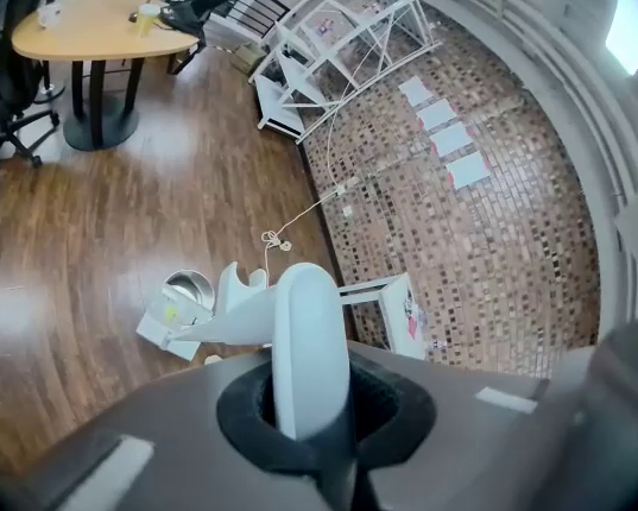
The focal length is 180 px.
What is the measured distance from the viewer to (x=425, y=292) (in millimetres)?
1372

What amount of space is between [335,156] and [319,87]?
3.384ft

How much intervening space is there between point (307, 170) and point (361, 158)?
2.344 feet

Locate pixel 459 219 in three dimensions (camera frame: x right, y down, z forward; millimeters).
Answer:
(1072, -275, 1162)

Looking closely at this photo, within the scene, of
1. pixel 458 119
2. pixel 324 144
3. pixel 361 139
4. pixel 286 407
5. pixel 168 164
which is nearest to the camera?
pixel 286 407

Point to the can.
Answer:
[189,290]

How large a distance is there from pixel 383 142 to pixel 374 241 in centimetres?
93.9

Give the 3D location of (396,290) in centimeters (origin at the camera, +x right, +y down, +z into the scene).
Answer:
(52.4, 23.9, 115.7)

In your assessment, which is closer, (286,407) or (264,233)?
(286,407)

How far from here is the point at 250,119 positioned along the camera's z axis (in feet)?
5.19

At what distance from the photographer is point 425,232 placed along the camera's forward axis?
52.67 inches

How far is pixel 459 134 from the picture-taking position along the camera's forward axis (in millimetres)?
1042

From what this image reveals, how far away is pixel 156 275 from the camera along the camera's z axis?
771 mm

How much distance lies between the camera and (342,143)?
1.70 m

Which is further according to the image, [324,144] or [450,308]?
[324,144]

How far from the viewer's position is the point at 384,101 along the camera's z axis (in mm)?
1357

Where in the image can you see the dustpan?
(169, 320)

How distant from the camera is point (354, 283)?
180.6cm

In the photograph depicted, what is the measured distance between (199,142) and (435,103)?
197.1cm
